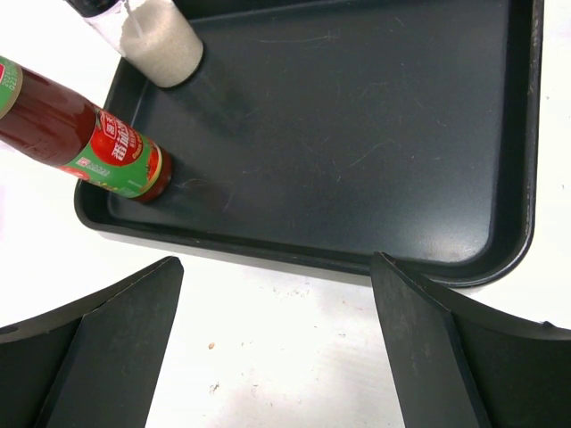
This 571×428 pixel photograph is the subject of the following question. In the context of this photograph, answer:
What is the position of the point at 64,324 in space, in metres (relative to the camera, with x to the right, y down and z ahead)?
(-0.050, 0.024, 0.078)

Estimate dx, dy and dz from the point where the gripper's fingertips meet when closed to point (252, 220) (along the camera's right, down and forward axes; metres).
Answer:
(-0.020, -0.017, 0.113)

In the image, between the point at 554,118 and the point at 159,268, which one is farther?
the point at 554,118

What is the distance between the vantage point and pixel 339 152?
0.252m

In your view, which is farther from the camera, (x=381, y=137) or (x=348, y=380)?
(x=381, y=137)

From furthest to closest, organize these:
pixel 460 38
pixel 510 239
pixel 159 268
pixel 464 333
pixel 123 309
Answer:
pixel 460 38, pixel 510 239, pixel 159 268, pixel 123 309, pixel 464 333

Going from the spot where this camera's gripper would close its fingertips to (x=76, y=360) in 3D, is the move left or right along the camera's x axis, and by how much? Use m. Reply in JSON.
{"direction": "left", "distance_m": 0.042}

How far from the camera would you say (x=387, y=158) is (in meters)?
0.238

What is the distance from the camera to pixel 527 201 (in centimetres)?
18.0

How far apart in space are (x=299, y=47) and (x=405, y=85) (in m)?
0.099

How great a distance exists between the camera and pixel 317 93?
27.4 centimetres

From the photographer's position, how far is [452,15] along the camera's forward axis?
0.251 m

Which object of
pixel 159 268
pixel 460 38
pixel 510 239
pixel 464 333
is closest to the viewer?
pixel 464 333

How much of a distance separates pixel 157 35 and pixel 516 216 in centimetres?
28.9

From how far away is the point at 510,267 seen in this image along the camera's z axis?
176 mm

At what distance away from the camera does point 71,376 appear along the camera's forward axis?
7.5 cm

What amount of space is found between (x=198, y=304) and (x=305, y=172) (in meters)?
0.126

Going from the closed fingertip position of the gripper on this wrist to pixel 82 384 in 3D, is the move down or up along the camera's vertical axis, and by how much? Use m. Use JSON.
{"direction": "down", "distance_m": 0.019}

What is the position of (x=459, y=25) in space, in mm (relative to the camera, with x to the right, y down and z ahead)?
(123, -137, 247)

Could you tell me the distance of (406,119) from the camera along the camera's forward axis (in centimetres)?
24.2

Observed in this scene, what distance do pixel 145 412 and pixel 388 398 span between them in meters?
0.142

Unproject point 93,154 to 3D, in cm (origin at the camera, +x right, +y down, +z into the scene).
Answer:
(-13.1, -4.2, 23.6)

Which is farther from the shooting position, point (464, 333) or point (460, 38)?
point (460, 38)

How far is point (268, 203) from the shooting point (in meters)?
0.262

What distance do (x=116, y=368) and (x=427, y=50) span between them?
0.269 metres

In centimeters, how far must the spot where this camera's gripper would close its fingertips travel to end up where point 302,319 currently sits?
9.5

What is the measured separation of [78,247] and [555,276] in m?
0.362
